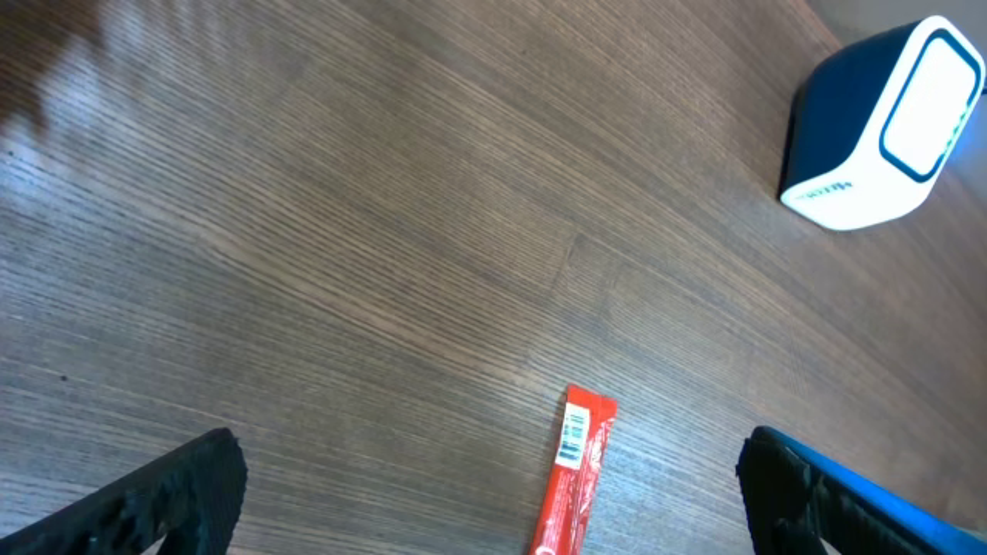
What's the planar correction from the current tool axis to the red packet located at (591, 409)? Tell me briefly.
Move 55 mm to the right and 119 mm down.
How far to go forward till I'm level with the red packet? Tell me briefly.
Estimated 152 mm.
